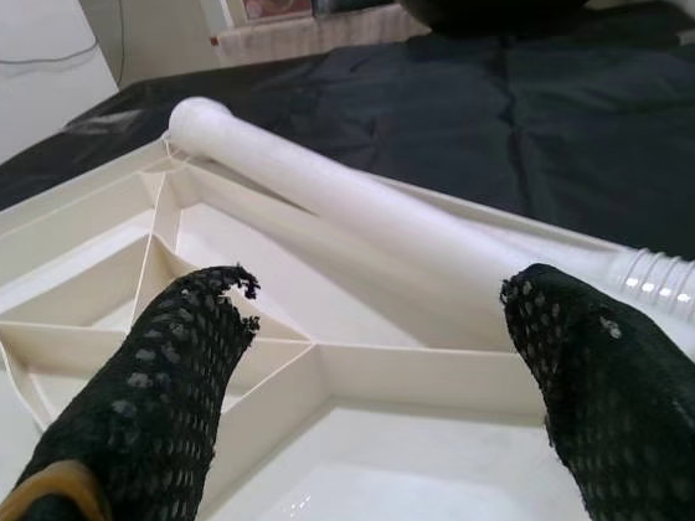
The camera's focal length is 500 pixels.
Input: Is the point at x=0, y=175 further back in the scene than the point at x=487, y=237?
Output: Yes.
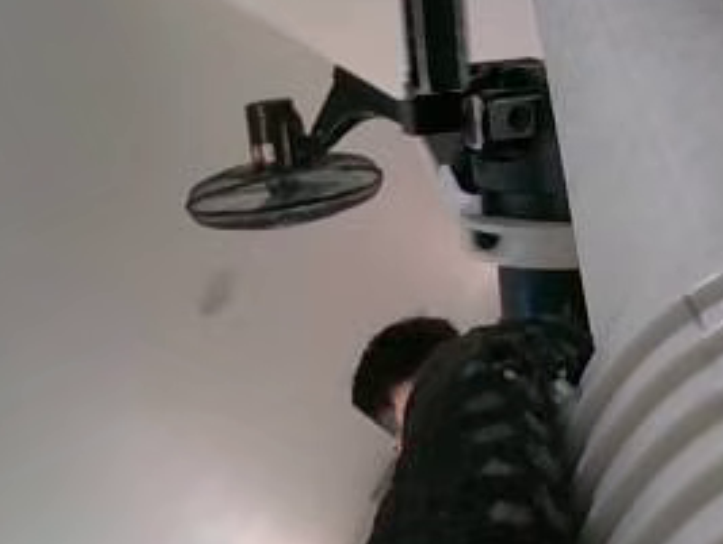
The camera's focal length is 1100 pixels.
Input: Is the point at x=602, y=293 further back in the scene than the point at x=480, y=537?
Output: Yes.
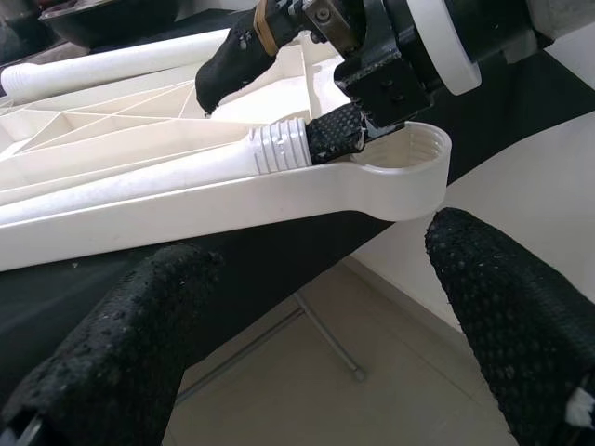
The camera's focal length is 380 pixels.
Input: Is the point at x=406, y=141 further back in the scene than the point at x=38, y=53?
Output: No.
